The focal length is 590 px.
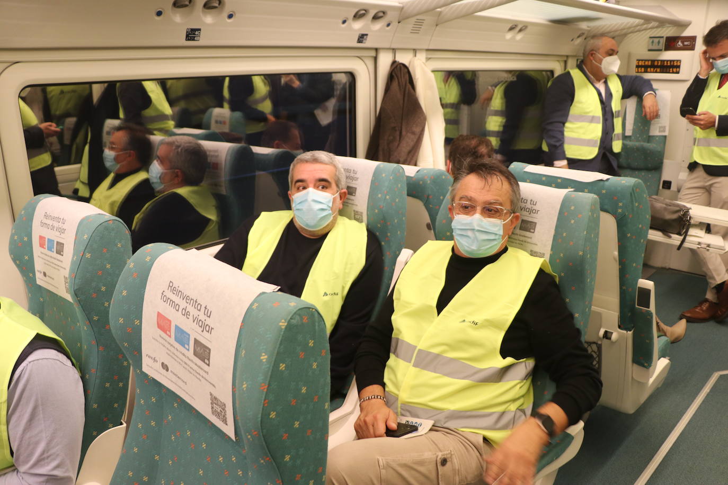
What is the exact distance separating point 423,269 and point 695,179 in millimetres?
3388

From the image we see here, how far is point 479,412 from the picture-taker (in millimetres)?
1866

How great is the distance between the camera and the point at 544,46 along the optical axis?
484 centimetres

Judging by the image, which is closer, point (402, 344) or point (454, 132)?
point (402, 344)

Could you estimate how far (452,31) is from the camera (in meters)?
3.90

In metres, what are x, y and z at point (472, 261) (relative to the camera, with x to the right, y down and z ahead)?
(0.39, 0.07, 2.10)

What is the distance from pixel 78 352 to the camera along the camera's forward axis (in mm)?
1940

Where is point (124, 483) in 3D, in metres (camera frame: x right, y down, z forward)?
(-0.56, 0.57, 1.38)

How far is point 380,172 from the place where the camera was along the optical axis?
2545mm

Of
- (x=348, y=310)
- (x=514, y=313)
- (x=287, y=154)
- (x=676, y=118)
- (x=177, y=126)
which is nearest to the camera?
(x=514, y=313)

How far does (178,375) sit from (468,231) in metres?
1.19

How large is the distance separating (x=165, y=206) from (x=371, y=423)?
1603 millimetres

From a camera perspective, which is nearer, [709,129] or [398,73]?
[398,73]

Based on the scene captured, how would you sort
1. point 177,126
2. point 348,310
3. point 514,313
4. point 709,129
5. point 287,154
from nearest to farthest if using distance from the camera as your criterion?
point 514,313 → point 348,310 → point 177,126 → point 287,154 → point 709,129

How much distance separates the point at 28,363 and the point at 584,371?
61.0 inches

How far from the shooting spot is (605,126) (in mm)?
4773

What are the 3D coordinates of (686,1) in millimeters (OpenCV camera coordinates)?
(2676, -2003, 4875)

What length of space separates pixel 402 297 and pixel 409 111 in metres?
1.90

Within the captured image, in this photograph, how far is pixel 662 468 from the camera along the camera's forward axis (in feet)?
8.75

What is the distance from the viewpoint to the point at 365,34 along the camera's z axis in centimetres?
339

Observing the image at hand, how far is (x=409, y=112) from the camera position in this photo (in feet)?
12.2

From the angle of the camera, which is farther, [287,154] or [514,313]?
[287,154]

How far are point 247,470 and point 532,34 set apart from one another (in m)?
4.34
